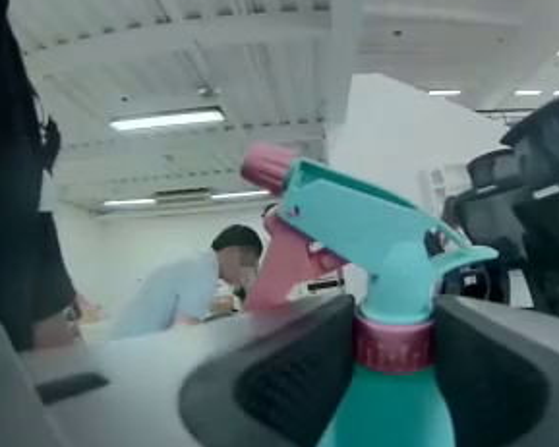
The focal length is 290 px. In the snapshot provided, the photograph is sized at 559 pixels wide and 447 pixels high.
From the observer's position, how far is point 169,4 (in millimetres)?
1776

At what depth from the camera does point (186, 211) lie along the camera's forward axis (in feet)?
19.458

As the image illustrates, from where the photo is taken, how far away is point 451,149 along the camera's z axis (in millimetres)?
3480

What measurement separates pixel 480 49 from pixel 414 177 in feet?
12.681

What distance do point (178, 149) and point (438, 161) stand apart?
12.312 feet

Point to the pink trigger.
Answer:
(283, 269)

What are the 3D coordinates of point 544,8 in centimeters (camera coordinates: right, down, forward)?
(482.2, -406.6, 299.4)

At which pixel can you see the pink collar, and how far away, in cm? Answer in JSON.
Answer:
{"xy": [393, 343], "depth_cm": 10.1}

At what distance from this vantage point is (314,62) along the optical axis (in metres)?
2.451

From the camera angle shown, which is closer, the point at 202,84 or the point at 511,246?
the point at 511,246

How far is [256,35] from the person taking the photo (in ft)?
6.251

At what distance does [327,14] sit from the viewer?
1.776m

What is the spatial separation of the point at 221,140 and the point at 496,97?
5871 millimetres

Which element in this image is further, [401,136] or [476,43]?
[476,43]

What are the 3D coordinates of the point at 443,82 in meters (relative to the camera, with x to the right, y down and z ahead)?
(3.474, -3.075, 5.175)

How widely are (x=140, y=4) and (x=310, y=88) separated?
1.758 meters

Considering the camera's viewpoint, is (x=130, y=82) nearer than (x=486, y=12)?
Yes

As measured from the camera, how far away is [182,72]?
2603 mm

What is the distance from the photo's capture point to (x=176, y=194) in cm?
560.1
